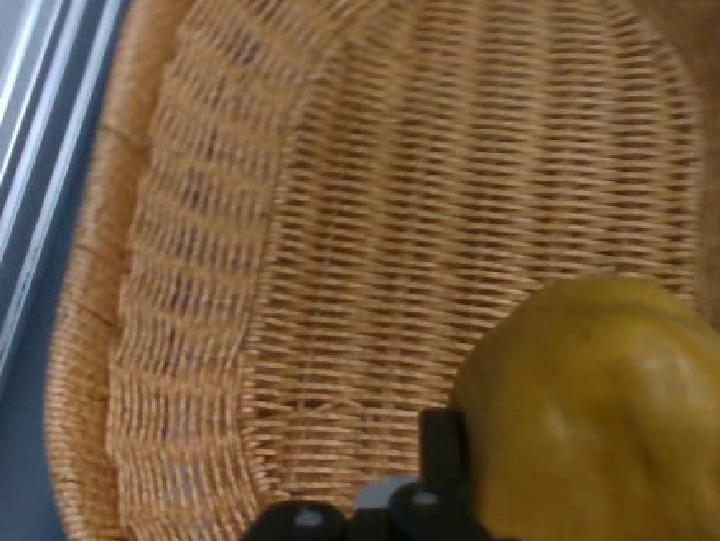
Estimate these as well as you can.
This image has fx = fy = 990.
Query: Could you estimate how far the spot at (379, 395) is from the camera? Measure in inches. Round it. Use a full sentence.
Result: From the viewpoint of this photo, the spot at (379, 395) is 15 inches away.
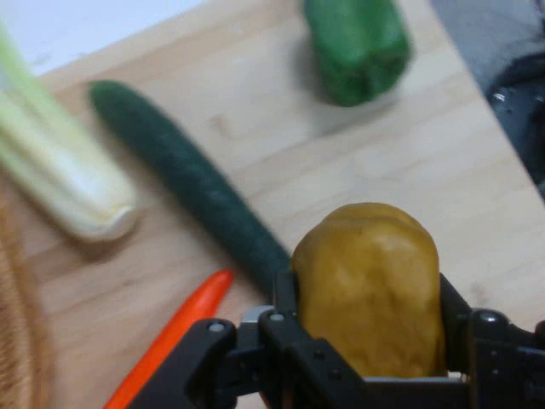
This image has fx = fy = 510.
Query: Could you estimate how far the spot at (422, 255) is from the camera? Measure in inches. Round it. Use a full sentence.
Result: From the viewpoint of this photo, the spot at (422, 255) is 6 inches away.
